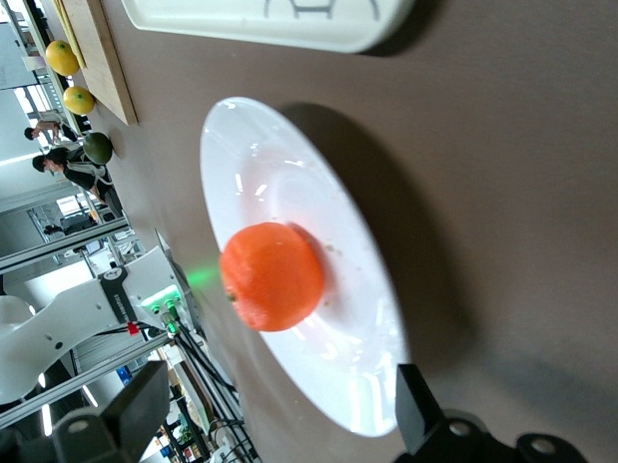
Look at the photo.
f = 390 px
What's the depth to the orange at column 272, row 276?
=> About 240 mm.
The spot at column 410, row 8 further away than the plate at column 337, row 374?
=> No.
Which one is closer up, the spot at column 566, row 278 or the spot at column 32, row 360?
=> The spot at column 566, row 278.
